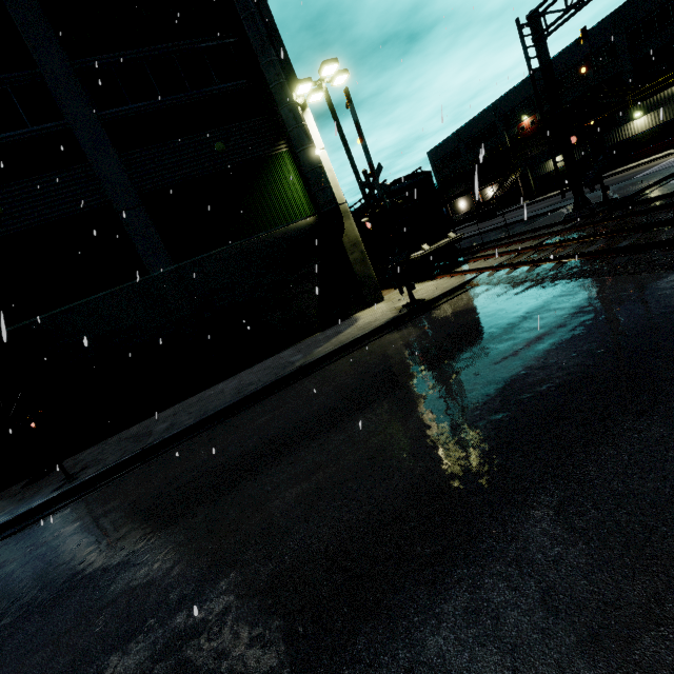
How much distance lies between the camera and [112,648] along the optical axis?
12.3 ft

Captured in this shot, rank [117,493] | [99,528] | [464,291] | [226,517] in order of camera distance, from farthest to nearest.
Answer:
1. [464,291]
2. [117,493]
3. [99,528]
4. [226,517]

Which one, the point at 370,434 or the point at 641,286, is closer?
the point at 370,434

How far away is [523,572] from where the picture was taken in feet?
9.05

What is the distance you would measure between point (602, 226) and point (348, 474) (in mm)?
13656

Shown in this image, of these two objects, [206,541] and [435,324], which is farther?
[435,324]

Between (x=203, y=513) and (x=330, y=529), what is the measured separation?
267 cm

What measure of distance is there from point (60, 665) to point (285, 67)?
18.5 m

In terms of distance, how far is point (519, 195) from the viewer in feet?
146

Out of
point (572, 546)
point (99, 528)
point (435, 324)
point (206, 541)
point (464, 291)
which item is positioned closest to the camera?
point (572, 546)

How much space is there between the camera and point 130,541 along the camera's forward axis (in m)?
5.69

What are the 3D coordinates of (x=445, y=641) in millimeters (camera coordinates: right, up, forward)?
(817, -2286, 2527)

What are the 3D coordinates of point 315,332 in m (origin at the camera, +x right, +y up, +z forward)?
(-1.00, 0.22, 15.69)

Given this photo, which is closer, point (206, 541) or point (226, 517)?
point (206, 541)

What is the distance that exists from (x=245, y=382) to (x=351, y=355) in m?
4.07

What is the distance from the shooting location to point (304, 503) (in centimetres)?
474

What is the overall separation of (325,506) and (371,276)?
13016 millimetres

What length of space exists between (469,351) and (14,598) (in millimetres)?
9262

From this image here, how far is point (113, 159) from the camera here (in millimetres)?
12383

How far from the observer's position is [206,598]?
3.86 meters

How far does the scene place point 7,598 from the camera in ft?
18.3

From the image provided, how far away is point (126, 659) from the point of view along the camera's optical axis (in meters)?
3.52

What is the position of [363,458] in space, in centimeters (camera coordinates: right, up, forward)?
(41, -187, 519)
